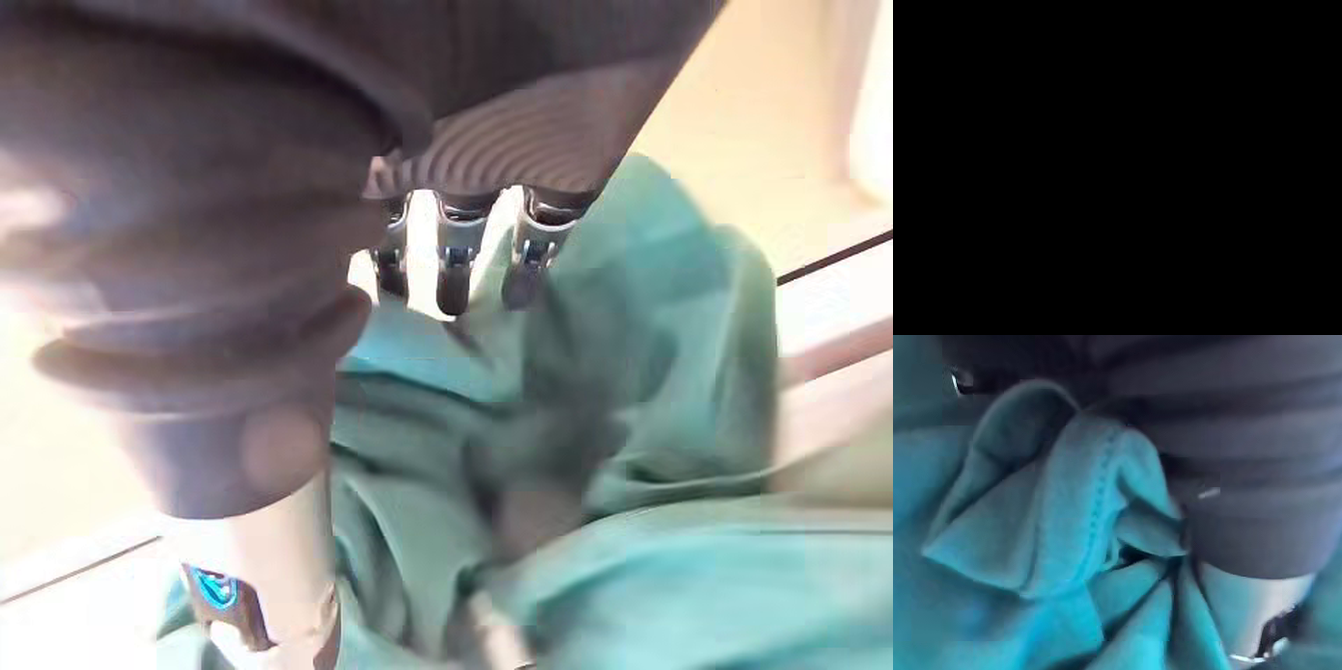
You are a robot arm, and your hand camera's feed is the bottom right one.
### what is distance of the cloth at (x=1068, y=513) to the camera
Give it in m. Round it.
Estimated at 0.06 metres.

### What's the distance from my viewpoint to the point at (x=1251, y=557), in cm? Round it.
Depth: 7 centimetres.

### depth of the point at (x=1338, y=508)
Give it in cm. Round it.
It's 7 centimetres away.

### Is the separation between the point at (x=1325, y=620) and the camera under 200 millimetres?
yes

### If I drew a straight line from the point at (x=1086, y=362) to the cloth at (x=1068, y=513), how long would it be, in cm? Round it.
The distance is about 4 centimetres.

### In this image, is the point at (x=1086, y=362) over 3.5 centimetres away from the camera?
yes

